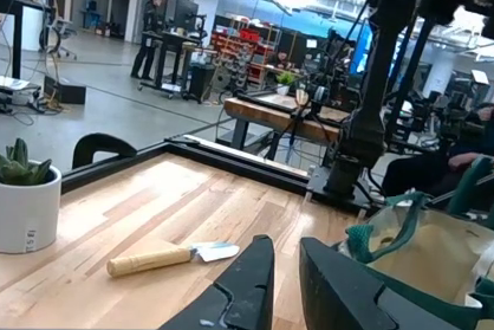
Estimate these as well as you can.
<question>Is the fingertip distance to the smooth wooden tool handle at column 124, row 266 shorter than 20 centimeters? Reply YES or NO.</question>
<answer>NO</answer>
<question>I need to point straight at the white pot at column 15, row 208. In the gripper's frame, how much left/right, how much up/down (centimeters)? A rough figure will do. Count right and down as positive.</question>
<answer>[-25, 9]</answer>
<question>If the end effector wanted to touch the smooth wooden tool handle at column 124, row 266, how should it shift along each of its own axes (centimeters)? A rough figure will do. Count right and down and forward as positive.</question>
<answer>[-15, 15, 25]</answer>
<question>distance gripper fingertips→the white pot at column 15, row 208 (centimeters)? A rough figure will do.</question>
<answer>37</answer>
